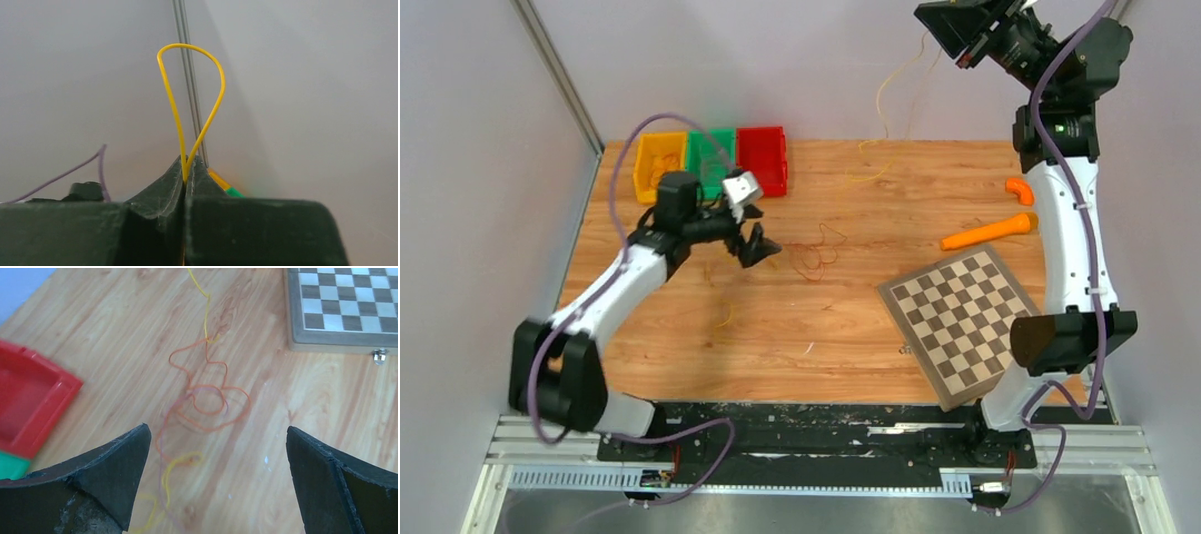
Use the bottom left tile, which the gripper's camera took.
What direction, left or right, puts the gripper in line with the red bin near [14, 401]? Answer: From what I can see, left.
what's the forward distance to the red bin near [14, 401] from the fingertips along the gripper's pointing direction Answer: 14.5 centimetres or so.
